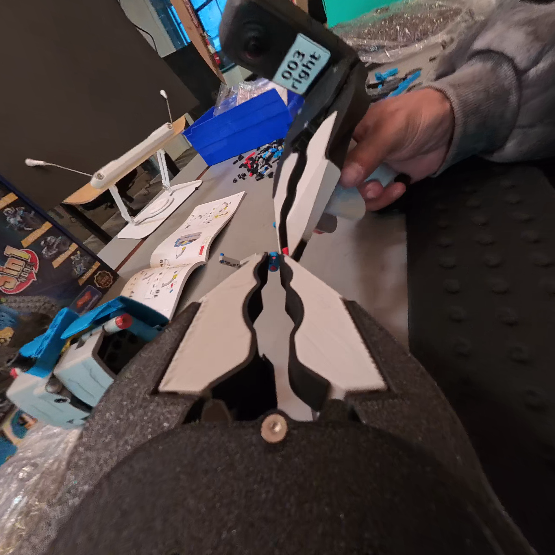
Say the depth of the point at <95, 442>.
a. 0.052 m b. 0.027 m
a.
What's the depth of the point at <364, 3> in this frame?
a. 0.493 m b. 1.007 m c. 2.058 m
b.
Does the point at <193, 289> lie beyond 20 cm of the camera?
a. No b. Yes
b.
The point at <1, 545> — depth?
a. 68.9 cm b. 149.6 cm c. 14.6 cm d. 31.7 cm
c.
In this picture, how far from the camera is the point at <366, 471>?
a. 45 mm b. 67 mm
a.
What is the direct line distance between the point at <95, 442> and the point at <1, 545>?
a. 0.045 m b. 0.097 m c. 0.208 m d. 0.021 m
c.
